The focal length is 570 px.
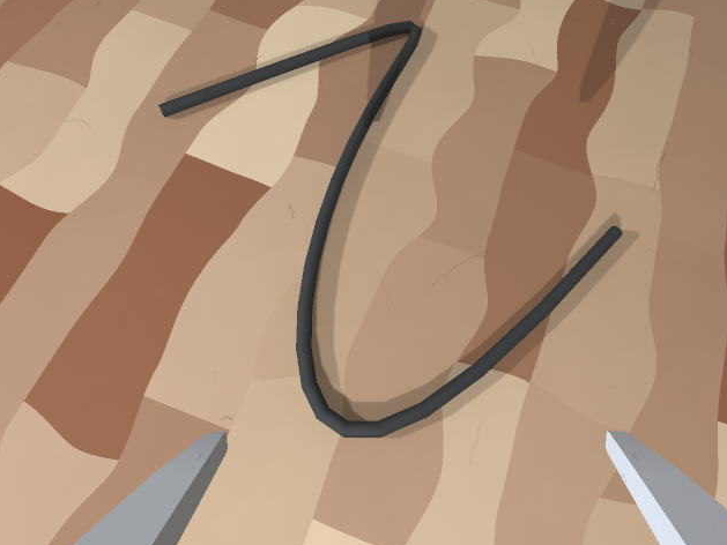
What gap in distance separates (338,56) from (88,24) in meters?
0.128

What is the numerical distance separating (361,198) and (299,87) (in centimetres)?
7.1

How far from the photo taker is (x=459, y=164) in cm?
26.9

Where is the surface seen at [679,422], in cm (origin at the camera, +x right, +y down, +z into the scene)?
(12.4, 5.9, 21.9)

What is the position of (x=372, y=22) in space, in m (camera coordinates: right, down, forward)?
(0.005, -0.134, 0.306)

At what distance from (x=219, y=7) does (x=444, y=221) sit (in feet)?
0.562

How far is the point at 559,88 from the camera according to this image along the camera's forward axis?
0.290m

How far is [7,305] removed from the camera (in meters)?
0.236

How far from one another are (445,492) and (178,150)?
0.620ft

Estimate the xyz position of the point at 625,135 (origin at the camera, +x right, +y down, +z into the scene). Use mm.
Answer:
(131, -68, 278)

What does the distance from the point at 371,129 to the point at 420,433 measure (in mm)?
144

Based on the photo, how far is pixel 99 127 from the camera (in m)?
0.274

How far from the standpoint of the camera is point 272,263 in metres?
0.245

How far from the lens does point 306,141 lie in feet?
0.894

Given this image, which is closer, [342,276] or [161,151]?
[342,276]

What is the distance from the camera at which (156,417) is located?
0.716ft

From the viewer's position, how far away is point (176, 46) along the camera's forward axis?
0.971 ft

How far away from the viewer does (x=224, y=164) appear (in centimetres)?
26.6

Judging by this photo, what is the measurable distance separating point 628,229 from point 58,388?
0.809 feet
